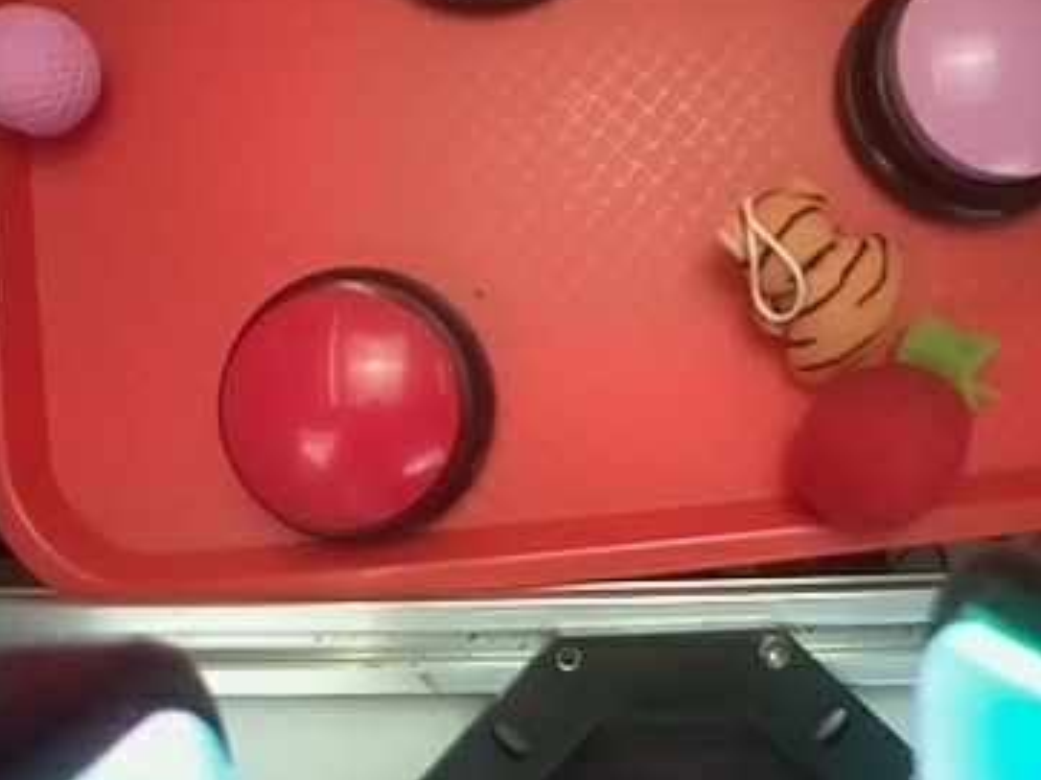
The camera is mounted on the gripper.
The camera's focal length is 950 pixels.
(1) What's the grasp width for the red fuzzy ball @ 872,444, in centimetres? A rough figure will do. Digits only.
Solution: 5
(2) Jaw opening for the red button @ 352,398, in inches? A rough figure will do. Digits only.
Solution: 3
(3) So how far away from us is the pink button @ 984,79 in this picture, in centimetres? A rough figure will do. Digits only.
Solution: 28
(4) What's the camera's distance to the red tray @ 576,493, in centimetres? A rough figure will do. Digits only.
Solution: 31
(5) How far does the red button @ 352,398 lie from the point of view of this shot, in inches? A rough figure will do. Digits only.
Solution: 11
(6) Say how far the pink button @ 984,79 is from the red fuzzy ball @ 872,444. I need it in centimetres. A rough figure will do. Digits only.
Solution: 12
